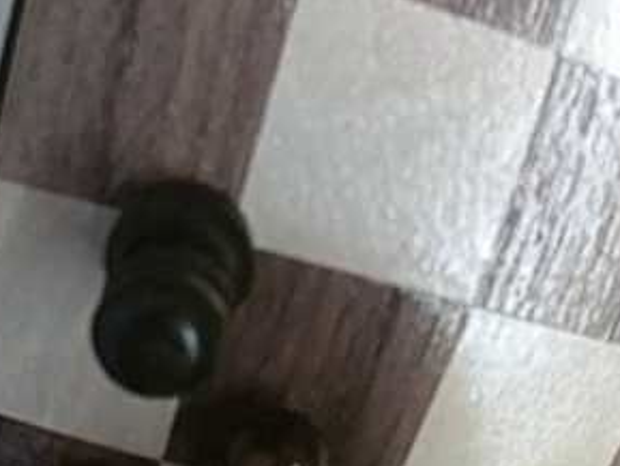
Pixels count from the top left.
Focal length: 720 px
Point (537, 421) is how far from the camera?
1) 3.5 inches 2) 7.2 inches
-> 1) 3.5 inches
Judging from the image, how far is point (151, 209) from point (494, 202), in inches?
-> 1.5 inches
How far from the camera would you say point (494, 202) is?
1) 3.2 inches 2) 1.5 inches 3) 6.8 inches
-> 1) 3.2 inches
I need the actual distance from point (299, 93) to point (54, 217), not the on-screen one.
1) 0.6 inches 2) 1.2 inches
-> 2) 1.2 inches
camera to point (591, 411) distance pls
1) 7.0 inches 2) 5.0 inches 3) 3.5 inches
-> 3) 3.5 inches
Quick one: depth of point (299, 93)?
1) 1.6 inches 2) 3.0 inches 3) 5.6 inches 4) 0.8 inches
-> 2) 3.0 inches
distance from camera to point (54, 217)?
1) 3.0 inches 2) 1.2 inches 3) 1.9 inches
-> 1) 3.0 inches
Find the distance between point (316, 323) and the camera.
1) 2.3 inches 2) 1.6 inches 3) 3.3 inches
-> 3) 3.3 inches
